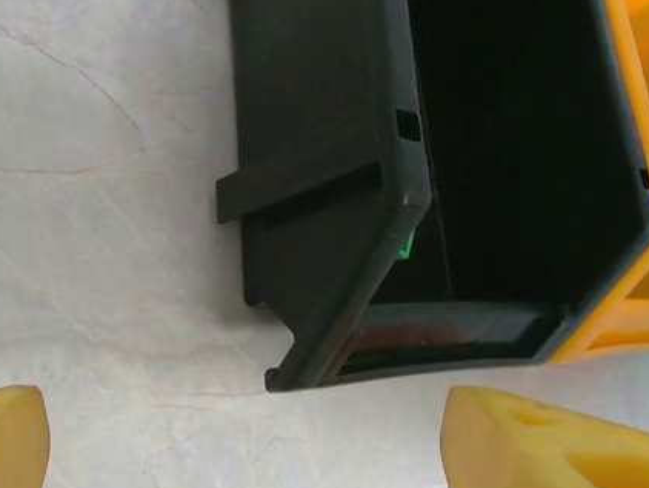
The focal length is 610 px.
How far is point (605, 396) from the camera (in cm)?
29.2
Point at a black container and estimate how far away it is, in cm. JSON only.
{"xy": [431, 90], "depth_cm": 26.1}
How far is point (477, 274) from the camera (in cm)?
23.4
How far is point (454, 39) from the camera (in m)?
0.252
